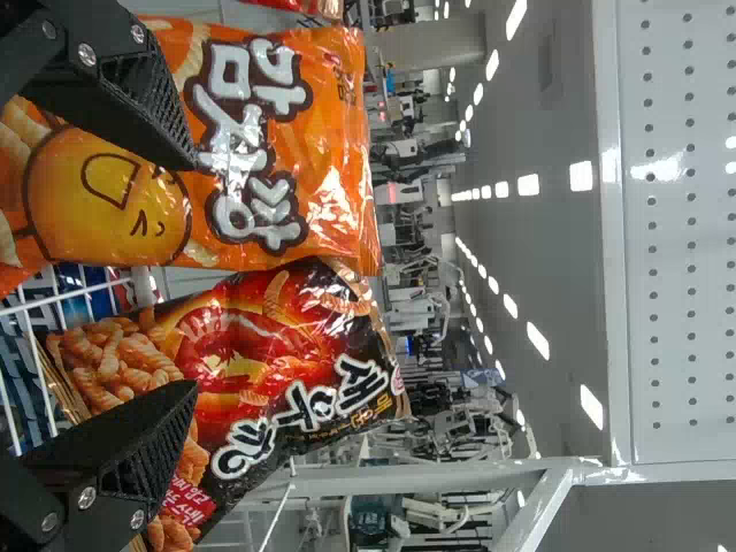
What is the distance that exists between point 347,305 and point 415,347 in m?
6.006

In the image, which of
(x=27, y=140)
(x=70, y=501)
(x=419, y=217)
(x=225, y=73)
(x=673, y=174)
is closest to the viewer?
(x=70, y=501)

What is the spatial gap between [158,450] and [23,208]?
172mm

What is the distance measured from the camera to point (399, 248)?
6.353m

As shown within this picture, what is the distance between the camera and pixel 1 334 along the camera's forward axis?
0.266 metres

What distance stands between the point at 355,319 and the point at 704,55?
0.279 meters

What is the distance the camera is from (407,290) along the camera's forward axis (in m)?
6.243

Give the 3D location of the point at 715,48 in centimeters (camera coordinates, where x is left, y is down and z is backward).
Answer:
(-21.3, -14.0, -28.0)

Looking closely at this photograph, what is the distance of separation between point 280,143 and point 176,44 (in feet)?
0.246

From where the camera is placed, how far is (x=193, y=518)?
0.929 feet

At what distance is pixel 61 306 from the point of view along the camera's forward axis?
0.289 metres

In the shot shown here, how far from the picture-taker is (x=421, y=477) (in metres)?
0.350

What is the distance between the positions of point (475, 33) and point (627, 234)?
6.398 metres

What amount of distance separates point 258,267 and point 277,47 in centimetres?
13.2

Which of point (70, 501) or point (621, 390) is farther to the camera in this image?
point (621, 390)

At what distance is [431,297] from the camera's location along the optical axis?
6.241 m

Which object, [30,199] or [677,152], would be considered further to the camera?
[677,152]

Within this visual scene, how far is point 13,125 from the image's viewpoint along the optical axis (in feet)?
0.709

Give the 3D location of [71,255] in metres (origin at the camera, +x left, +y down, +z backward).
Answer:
(0.153, -0.009, -0.229)

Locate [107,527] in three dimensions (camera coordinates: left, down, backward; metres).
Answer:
(0.057, 0.055, -0.096)

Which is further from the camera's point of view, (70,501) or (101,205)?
(101,205)

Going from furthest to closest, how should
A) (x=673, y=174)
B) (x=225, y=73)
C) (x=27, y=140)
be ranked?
(x=673, y=174) → (x=225, y=73) → (x=27, y=140)

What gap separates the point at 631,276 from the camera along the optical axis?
12.18 inches
